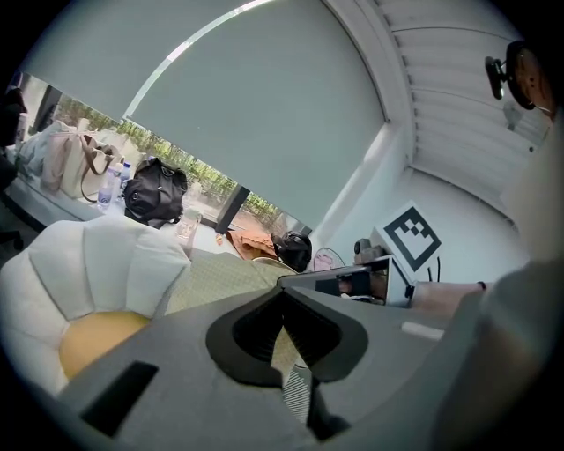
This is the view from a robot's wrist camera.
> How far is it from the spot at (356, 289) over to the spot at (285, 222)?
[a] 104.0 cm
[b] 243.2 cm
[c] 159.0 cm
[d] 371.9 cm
c
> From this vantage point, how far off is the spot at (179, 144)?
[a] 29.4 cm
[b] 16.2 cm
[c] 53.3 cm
c
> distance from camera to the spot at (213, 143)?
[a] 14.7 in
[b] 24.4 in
b
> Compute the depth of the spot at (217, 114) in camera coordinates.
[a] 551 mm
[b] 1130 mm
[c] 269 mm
a
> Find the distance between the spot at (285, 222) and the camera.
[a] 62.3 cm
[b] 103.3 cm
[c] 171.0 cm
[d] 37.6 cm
c
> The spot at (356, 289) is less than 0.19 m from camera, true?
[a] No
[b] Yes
b
